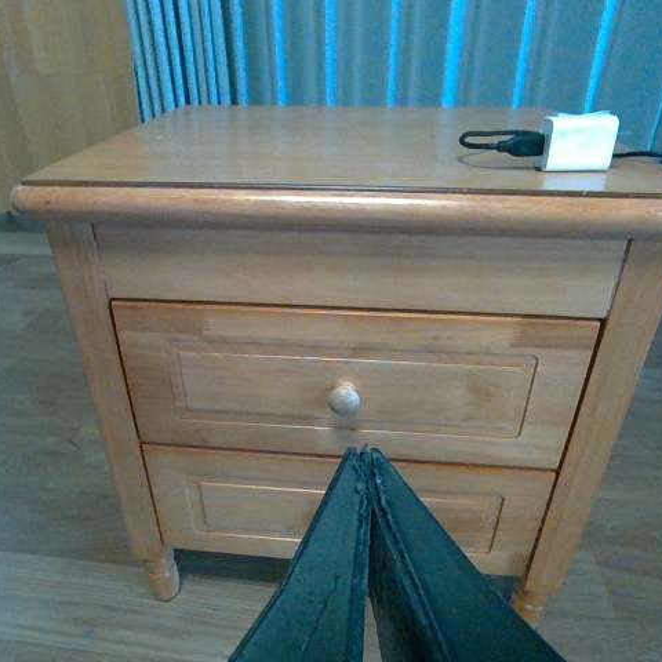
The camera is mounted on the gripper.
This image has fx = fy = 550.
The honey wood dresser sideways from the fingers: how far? 0.011m to the left
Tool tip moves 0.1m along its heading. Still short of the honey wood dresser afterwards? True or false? true
